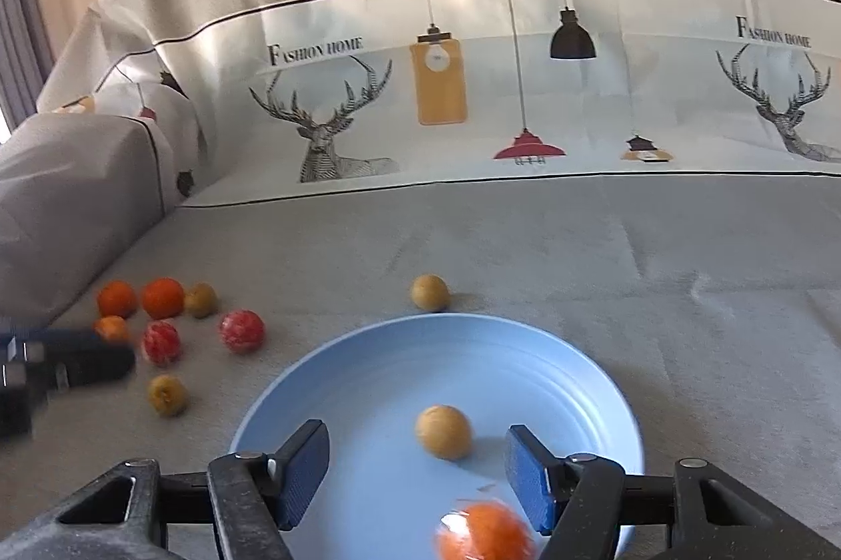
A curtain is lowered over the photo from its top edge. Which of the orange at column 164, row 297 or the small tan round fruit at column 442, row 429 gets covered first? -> the orange
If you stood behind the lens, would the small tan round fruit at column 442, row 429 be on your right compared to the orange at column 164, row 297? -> yes
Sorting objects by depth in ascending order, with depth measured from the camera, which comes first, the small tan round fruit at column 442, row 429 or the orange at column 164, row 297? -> the small tan round fruit
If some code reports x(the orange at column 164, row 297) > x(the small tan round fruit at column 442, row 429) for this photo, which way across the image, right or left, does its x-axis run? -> left
